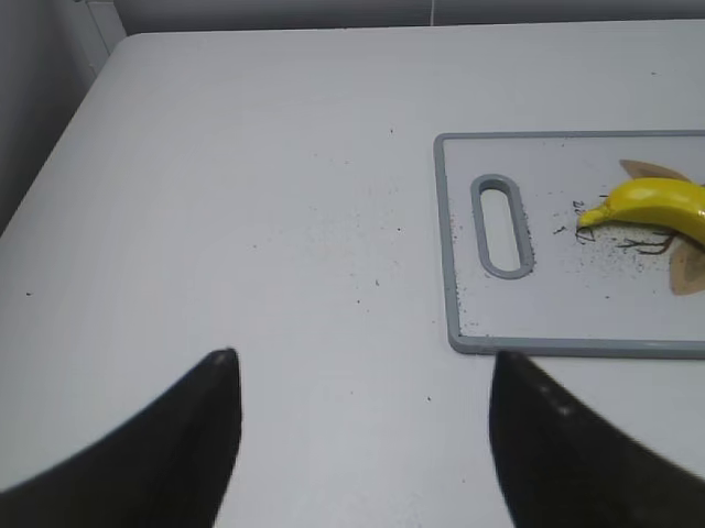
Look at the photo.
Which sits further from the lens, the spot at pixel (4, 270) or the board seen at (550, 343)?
spot at pixel (4, 270)
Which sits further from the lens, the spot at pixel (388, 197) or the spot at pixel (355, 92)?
spot at pixel (355, 92)
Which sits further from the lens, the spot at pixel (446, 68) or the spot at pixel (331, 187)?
spot at pixel (446, 68)
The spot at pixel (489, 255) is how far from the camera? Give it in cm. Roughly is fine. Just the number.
42
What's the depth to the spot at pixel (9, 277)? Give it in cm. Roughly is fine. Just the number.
43
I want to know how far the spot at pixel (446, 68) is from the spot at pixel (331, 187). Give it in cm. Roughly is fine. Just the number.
21
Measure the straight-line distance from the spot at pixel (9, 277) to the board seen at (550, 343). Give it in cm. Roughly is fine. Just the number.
41
